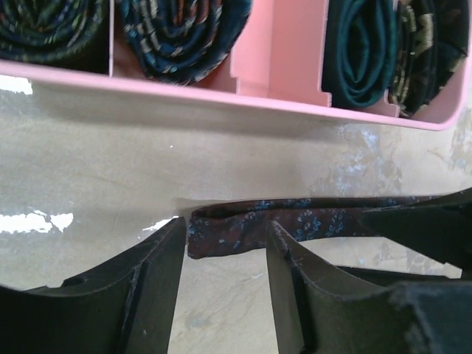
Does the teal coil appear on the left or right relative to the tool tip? Right
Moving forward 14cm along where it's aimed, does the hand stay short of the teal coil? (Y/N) N
